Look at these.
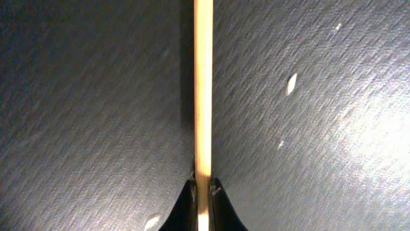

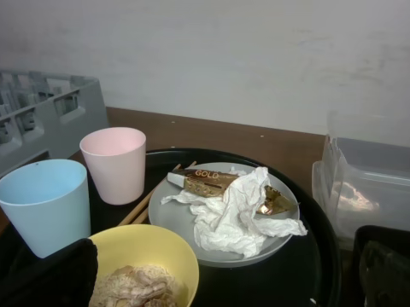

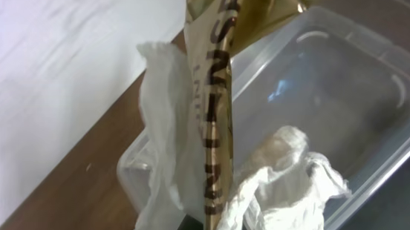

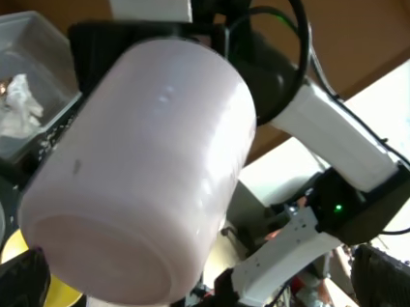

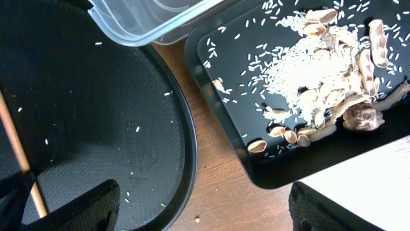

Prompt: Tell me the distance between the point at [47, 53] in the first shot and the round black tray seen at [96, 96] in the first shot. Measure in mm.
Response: 25

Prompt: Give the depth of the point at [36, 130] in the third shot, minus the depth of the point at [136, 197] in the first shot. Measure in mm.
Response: 264

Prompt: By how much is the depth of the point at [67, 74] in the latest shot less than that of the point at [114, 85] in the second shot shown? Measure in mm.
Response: 454

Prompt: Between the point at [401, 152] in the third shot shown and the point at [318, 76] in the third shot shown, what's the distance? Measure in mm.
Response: 127

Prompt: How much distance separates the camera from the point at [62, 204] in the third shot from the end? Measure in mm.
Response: 406

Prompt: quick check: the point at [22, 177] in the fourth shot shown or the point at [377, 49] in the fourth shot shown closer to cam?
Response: point at [22, 177] in the fourth shot shown

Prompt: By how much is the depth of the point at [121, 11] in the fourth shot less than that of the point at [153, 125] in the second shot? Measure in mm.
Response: 424

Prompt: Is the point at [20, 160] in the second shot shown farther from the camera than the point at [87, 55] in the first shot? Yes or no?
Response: yes

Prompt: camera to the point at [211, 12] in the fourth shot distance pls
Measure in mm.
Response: 253

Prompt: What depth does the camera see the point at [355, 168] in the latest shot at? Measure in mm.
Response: 264

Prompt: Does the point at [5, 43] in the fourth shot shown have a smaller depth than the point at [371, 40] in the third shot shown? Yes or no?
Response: no

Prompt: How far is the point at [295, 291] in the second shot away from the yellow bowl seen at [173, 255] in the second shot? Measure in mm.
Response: 122

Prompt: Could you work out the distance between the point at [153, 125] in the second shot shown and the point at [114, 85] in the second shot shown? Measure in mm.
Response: 157

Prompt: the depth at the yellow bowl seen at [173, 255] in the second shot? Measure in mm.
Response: 265

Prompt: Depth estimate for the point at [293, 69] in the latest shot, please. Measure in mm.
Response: 220

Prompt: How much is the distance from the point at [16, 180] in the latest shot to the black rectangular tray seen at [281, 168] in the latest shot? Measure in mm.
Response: 324

